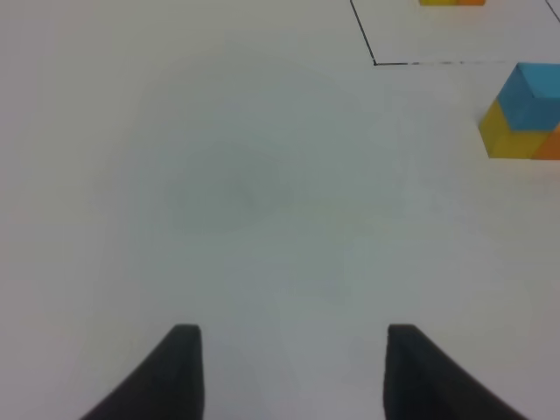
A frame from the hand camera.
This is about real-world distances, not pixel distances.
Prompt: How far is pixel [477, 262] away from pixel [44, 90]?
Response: 39.5cm.

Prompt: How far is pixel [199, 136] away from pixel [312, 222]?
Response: 12.9cm.

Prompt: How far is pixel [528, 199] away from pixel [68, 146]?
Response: 38.8cm.

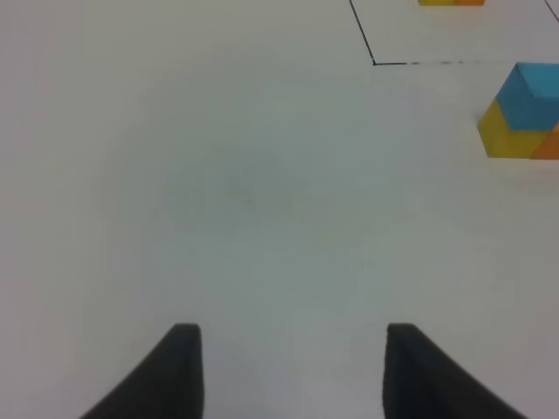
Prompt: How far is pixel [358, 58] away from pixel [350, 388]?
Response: 33.8cm.

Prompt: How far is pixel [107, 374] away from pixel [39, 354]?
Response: 4.5cm.

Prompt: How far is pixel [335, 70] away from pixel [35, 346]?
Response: 36.3cm.

